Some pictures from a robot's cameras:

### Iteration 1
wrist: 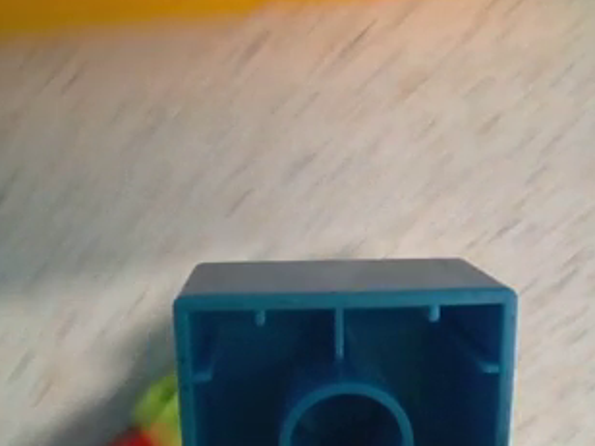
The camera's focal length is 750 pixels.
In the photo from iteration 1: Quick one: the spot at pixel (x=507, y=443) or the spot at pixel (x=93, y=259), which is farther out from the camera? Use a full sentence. Comparing how far the spot at pixel (x=93, y=259) and the spot at pixel (x=507, y=443) are from the camera, the farther is the spot at pixel (x=93, y=259).
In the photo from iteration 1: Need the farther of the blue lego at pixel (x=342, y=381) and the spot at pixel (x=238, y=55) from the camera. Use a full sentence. Of the blue lego at pixel (x=342, y=381) and the spot at pixel (x=238, y=55), the one sitting further away is the spot at pixel (x=238, y=55).

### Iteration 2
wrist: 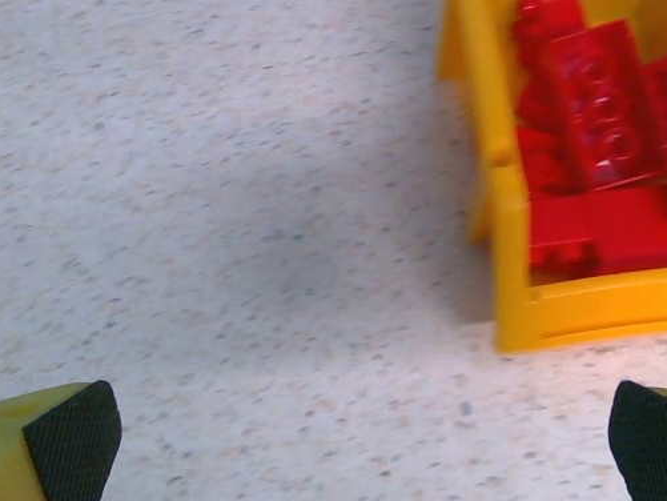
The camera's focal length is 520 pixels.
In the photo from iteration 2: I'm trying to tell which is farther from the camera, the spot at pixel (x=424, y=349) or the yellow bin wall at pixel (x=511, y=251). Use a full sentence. Of the spot at pixel (x=424, y=349) and the yellow bin wall at pixel (x=511, y=251), the one sitting further away is the spot at pixel (x=424, y=349).
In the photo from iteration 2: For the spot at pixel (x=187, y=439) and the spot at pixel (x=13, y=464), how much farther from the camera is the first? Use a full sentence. The front-to-back separation from the spot at pixel (x=13, y=464) back to the spot at pixel (x=187, y=439) is 15.2 centimeters.
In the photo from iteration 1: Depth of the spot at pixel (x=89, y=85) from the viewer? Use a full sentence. Seen from the camera, the spot at pixel (x=89, y=85) lies at a depth of 19.7 centimeters.
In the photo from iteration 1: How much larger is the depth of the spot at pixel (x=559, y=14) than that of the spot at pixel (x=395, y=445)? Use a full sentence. Subtracting the depth of the spot at pixel (x=395, y=445) from that of the spot at pixel (x=559, y=14) gives 16.5 centimeters.
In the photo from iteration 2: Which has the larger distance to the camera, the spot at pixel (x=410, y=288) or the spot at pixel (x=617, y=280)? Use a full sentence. Ranking the spot at pixel (x=410, y=288) and the spot at pixel (x=617, y=280) by depth, the farther comes out as the spot at pixel (x=410, y=288).
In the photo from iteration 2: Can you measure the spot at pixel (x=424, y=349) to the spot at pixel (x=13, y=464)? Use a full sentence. Going straight from the spot at pixel (x=424, y=349) to the spot at pixel (x=13, y=464) covers 17.2 centimeters.
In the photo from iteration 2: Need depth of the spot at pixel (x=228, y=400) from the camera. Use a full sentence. The camera is separated from the spot at pixel (x=228, y=400) by 22.6 centimeters.
